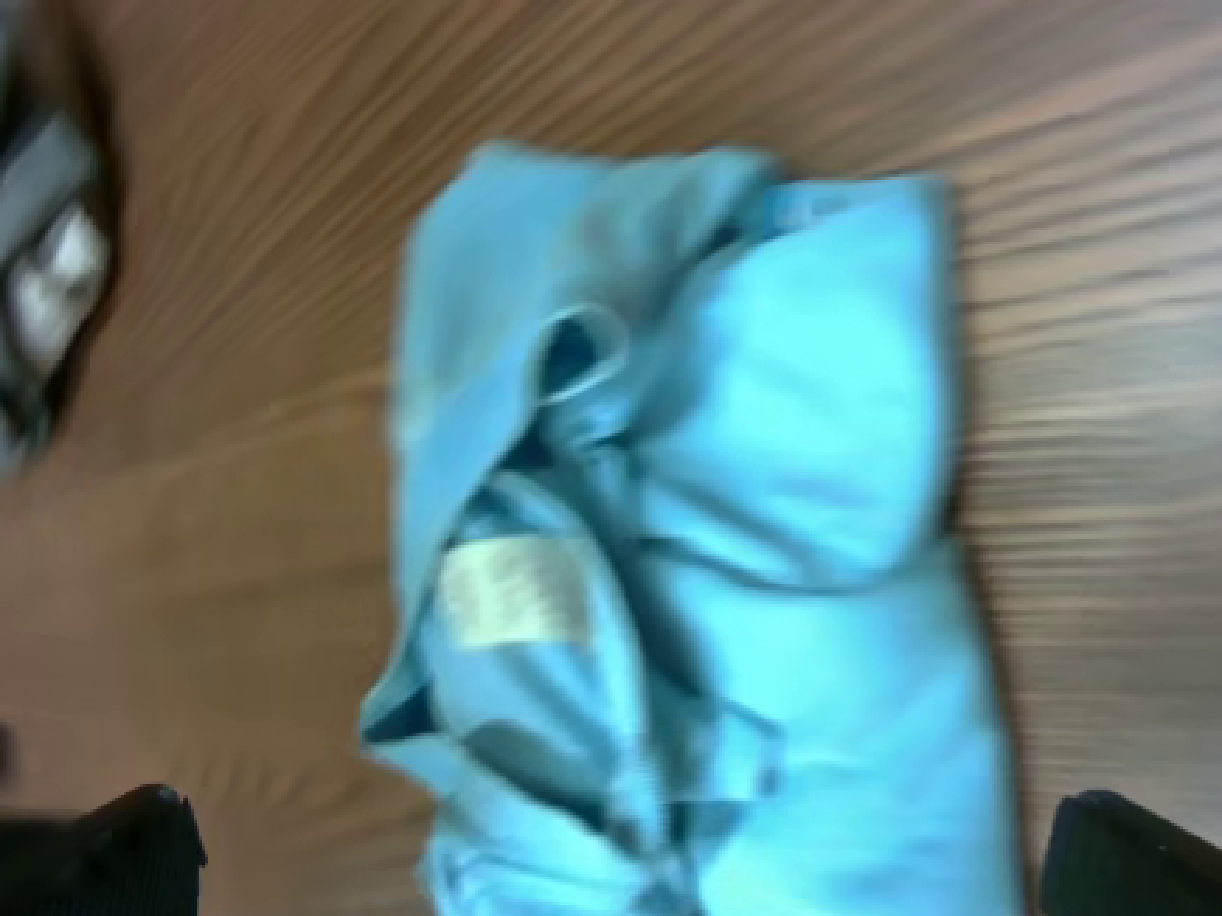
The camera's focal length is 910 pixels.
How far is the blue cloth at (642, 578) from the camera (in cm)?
23.0
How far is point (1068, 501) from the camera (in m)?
0.204
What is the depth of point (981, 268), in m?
0.210
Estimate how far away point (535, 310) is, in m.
0.195
